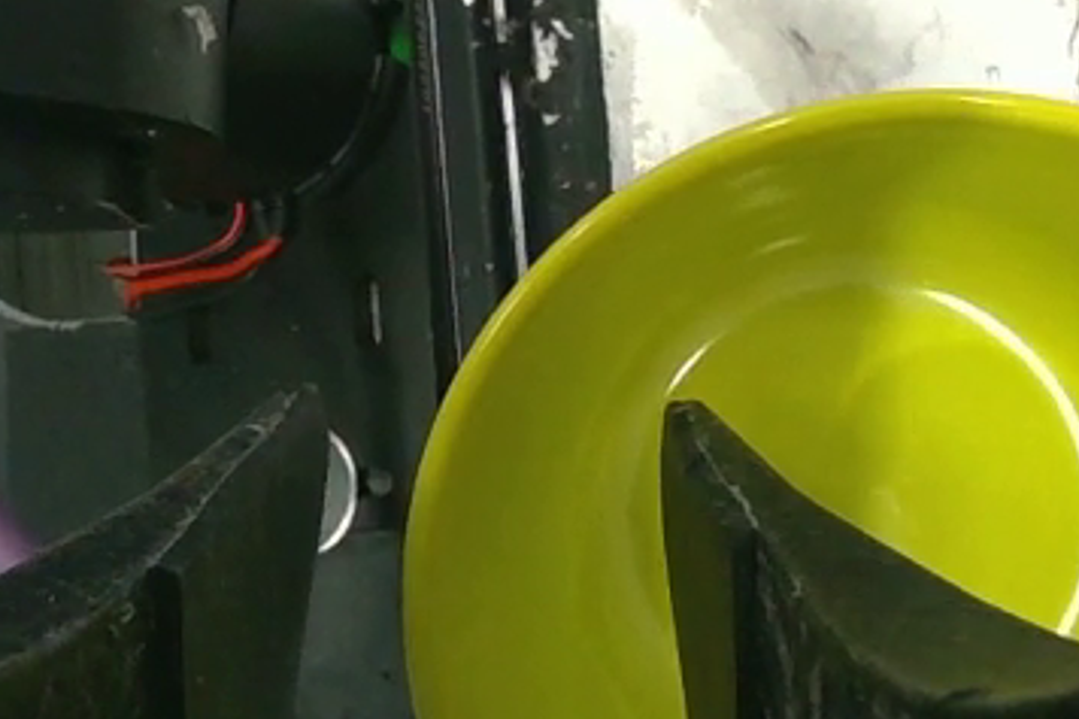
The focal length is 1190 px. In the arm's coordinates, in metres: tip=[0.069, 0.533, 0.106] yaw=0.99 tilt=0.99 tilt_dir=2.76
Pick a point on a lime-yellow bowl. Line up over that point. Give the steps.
Lime-yellow bowl: pixel (1013, 326)
Where the gripper would land: (487, 428)
Gap right in the picture ≈ 0.065 m
Gap up in the picture ≈ 0.012 m
Picture right, in the arm's axes = (cos(yaw), sin(yaw)) = (cos(0.99), sin(0.99)) = (0.549, 0.836)
Picture up, in the arm's axes = (-sin(yaw), cos(yaw)) = (-0.836, 0.549)
Move = gap right * picture right + gap up * picture up = 0.065 * (0.549, 0.836) + 0.012 * (-0.836, 0.549) = (0.026, 0.061) m
New position = tip + move = (0.069, 0.533) + (0.026, 0.061) = (0.095, 0.594) m
Length of the move = sqrt(0.026^2 + 0.061^2) = 0.066 m
Lined up already (within 0.02 m)? 0.066 >= 0.02, so no
